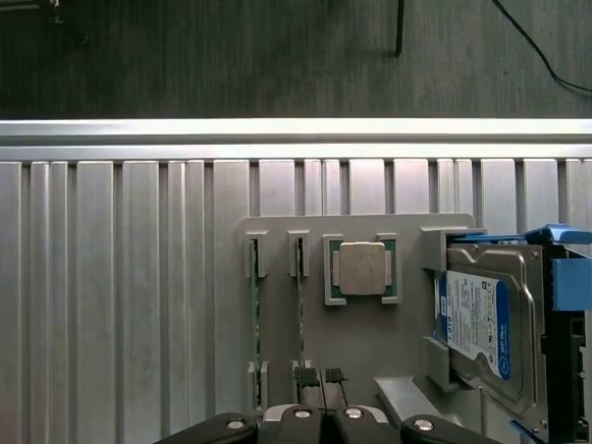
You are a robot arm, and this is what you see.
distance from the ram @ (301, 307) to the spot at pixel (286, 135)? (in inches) Estimated: 5.9 inches.
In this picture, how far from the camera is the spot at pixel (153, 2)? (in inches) Looks like 47.9 inches.
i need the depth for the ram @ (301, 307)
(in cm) Roughly 33.2 centimetres.
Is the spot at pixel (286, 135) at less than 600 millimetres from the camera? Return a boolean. True
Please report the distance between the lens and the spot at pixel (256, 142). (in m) 0.361 metres.
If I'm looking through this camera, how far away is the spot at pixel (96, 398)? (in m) Looks like 0.342 metres.
